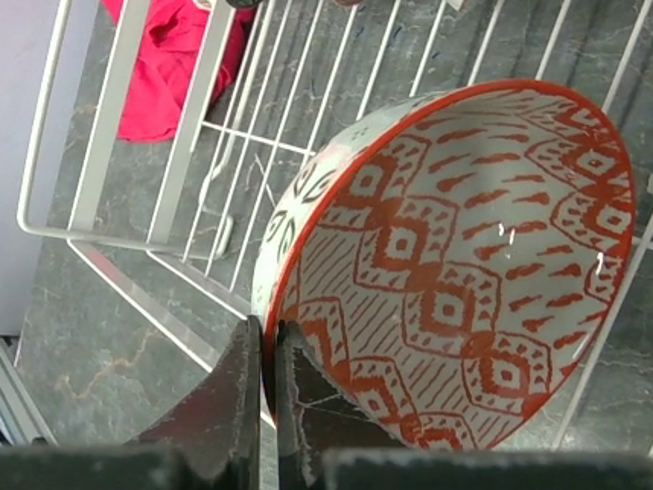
Estimate how far from the lens point (483,12) is. (in millimetres)
=> 285 millimeters.
Give the depth of point (338,239) relative to the camera. (in millimetres)
=> 170 millimeters.
Estimate depth: point (544,400). (in millimetres)
=> 197 millimeters.
